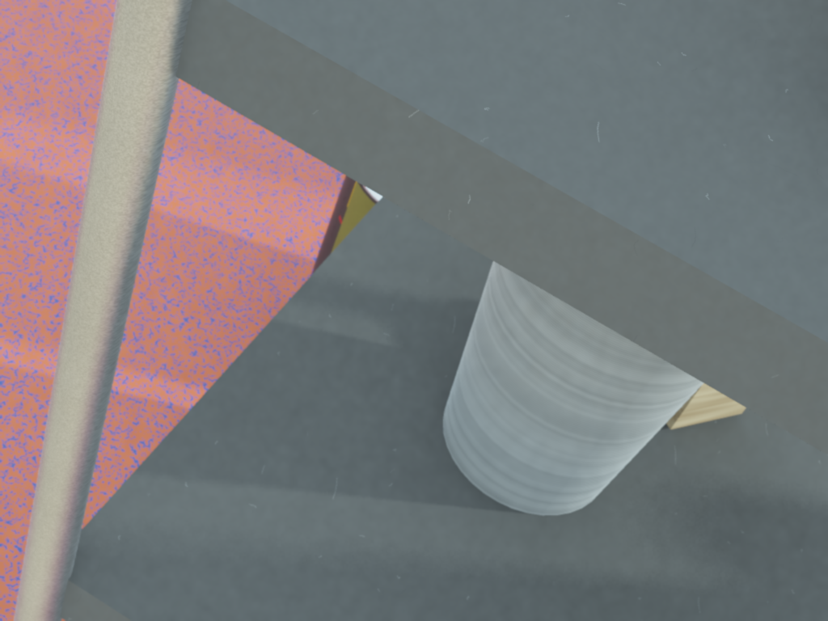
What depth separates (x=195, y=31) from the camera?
0.20 metres

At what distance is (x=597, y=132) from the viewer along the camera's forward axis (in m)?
0.20

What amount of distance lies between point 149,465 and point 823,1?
0.20 metres

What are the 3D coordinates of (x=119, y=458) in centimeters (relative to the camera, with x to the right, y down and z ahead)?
(-12.6, 6.3, 56.4)

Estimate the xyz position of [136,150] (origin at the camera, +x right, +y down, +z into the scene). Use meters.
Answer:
(-0.045, -0.026, 0.214)

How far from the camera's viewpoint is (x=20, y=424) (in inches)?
22.08

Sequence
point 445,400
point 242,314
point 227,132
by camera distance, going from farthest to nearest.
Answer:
point 227,132 → point 242,314 → point 445,400

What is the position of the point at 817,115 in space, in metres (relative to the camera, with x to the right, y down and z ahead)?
(0.068, -0.033, 0.223)

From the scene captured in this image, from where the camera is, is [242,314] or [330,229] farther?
[242,314]

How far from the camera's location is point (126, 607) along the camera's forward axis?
12.27 inches

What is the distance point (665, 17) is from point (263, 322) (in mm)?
432

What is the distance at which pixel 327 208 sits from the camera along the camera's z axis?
27.99 inches

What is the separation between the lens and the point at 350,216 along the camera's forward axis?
56.2 centimetres

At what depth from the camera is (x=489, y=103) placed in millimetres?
197

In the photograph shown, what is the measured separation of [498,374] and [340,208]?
0.25m

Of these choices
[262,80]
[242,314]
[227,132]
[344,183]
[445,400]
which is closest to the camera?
[262,80]

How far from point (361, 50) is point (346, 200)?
369mm

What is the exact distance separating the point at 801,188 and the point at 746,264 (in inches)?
0.99

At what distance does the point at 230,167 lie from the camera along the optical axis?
2.329 ft

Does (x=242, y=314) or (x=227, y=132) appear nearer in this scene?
(x=242, y=314)

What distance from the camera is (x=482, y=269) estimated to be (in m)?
0.43

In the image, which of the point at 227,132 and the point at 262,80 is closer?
the point at 262,80

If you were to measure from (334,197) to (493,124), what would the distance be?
20.83 inches
